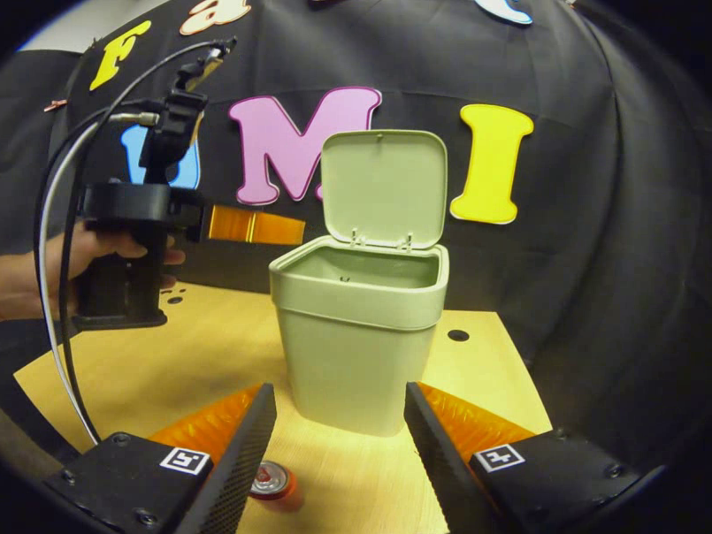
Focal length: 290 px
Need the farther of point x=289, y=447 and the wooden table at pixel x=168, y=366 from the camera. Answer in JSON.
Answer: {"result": "wooden table at pixel x=168, y=366"}
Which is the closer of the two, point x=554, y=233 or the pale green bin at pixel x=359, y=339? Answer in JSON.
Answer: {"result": "pale green bin at pixel x=359, y=339"}
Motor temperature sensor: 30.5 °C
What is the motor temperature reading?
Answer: 30.5 °C
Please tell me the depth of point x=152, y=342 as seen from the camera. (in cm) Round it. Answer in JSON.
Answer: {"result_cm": 54}
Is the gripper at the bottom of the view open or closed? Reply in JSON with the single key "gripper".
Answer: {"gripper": "open"}
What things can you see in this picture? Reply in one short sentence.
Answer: I can see a pale green bin with its lid up, a red can, a wooden table, colourful letters on a black curtain, a hand holding a black device with cables, and the gripper's fingers.
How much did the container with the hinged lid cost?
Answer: I can't tell its price from the photo.
